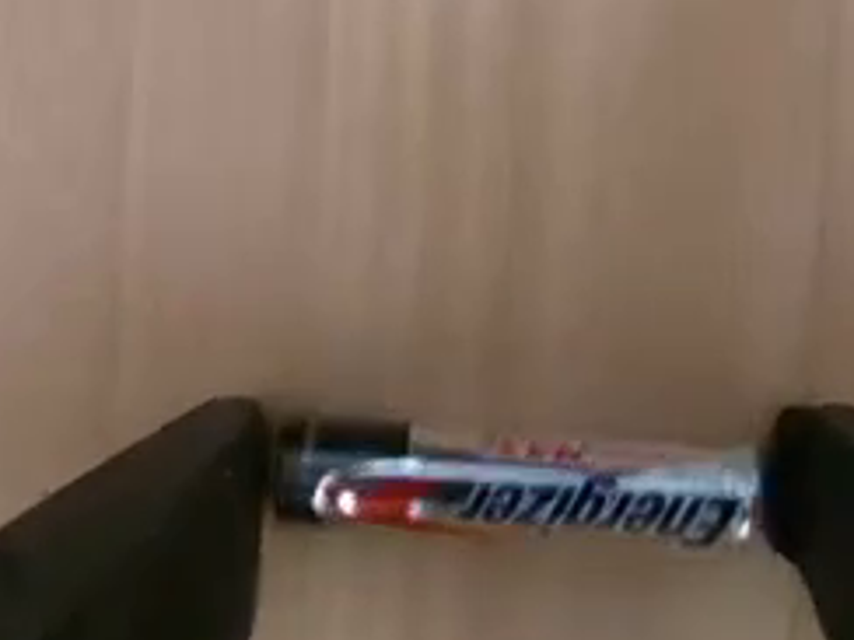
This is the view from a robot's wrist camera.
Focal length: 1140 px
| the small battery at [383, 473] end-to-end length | 0.041 m |
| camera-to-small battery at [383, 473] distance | 0.094 m |
